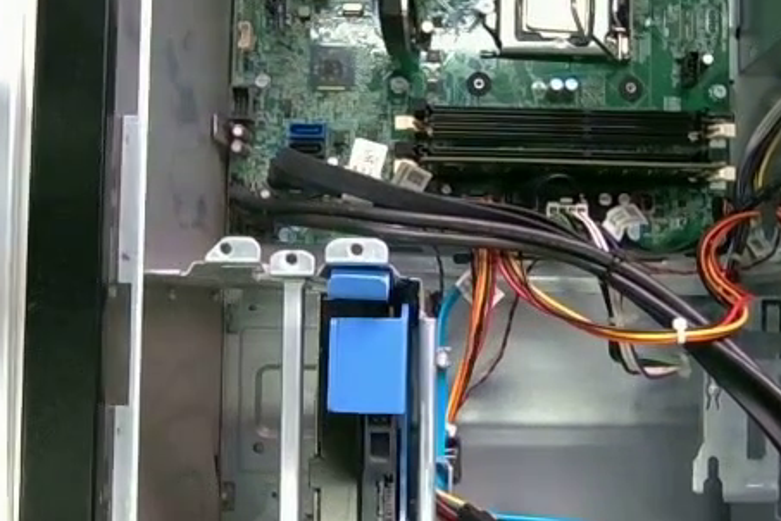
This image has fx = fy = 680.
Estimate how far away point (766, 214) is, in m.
0.296
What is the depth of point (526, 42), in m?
0.333
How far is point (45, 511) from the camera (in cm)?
16.9
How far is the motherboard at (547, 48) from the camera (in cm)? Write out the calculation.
Physical size ≈ 24.6 cm
Endpoints: (233, 48), (730, 48)
Size in the image = 730 − 233 = 497 px
Depth = focal length × physical size / size in the image = 680 × 24.6 / 497 = 33.7 cm
